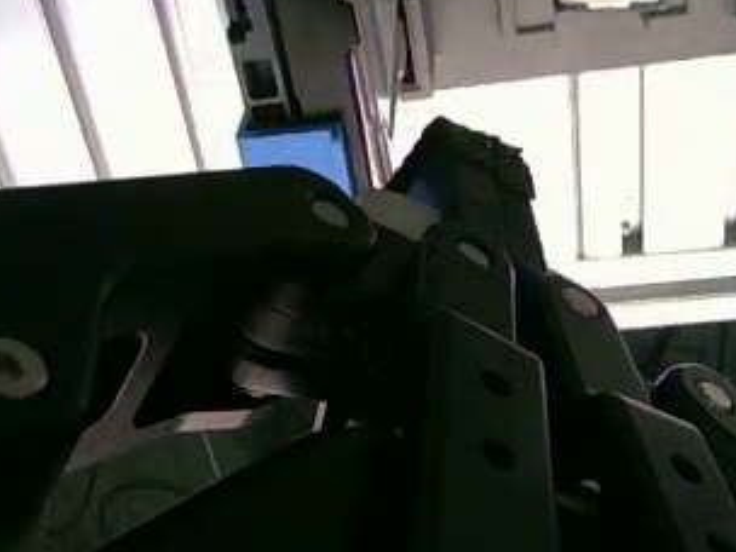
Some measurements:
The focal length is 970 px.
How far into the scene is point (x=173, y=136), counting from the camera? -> Roughly 36.4 cm from the viewpoint.
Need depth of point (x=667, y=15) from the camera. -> Somewhere near 30.6 cm.
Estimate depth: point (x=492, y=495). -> That's 7.9 cm.
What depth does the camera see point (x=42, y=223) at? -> Its depth is about 8.9 cm.
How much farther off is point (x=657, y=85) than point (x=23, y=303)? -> Around 25.9 cm deeper.
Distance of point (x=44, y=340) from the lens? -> Roughly 7.8 cm.
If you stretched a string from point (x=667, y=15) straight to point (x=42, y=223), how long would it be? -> It comes to 26.4 cm.
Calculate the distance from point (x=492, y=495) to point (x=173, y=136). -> They're about 30.6 cm apart.
